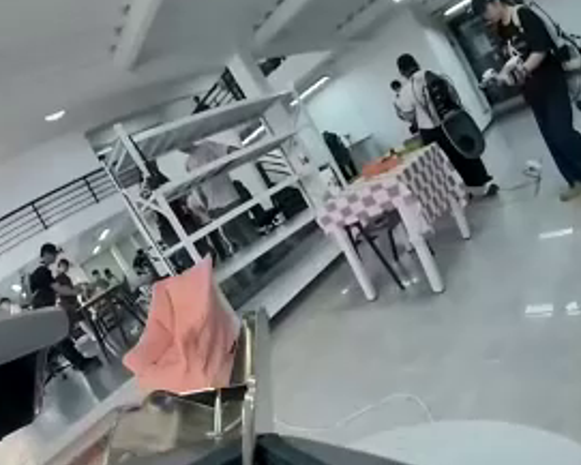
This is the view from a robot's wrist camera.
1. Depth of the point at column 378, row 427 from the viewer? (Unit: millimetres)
1177 mm
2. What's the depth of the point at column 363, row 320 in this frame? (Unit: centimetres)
207.9 cm
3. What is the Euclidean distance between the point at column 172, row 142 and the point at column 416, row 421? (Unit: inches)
107.2 in
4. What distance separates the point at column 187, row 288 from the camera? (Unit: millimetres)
2193 mm
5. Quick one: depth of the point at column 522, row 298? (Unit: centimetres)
143.7 cm
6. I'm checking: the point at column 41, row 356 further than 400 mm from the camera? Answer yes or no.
no
